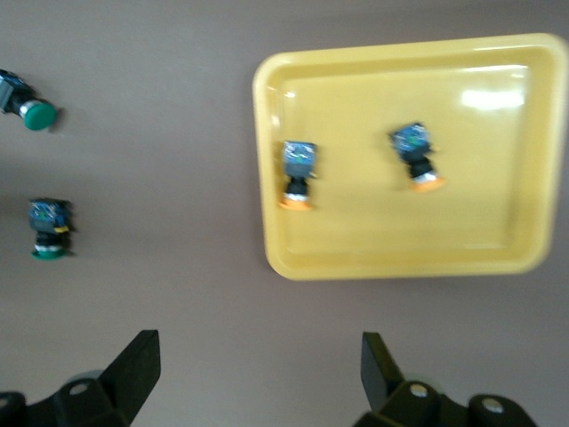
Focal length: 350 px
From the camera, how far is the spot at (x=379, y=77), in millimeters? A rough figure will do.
396
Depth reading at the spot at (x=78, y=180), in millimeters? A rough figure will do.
452
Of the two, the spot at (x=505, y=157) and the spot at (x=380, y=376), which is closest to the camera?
spot at (x=380, y=376)
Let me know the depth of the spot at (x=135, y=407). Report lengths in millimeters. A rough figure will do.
126
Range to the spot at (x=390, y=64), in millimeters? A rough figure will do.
379
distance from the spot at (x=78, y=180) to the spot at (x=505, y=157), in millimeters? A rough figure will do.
540
